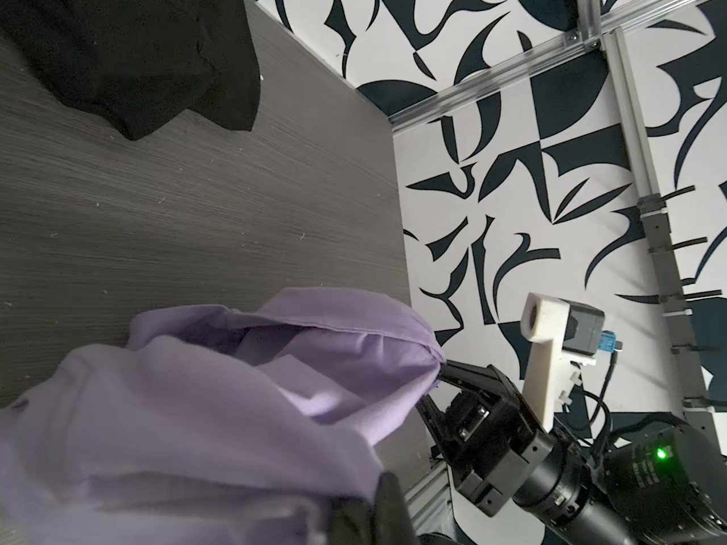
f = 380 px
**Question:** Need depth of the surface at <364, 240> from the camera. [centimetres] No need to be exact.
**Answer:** ~71 cm

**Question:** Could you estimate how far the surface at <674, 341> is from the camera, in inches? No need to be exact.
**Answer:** ~24 in

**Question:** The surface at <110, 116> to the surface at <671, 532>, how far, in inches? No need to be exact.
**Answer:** ~21 in

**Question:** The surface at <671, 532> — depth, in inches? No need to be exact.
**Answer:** ~9 in

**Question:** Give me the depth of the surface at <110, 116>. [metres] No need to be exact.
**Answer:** ~0.35 m

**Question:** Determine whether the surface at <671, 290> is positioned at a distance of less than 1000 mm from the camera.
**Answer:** yes

